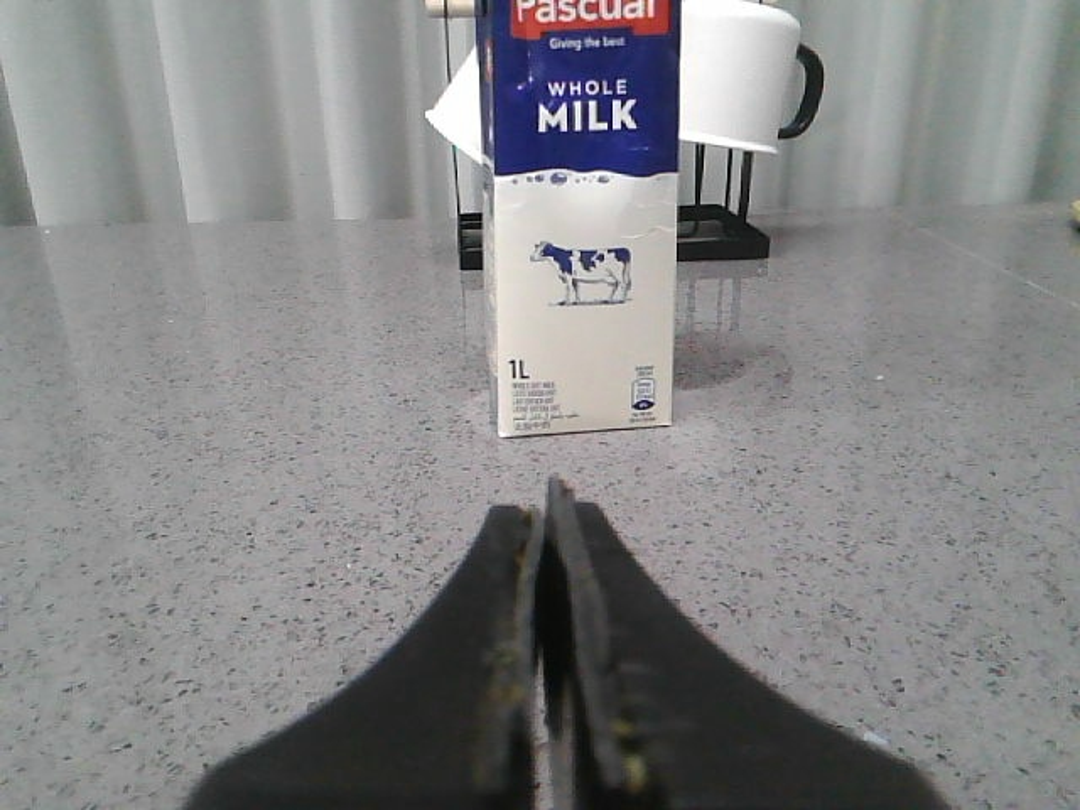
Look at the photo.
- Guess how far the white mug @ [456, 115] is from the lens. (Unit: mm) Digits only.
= 542
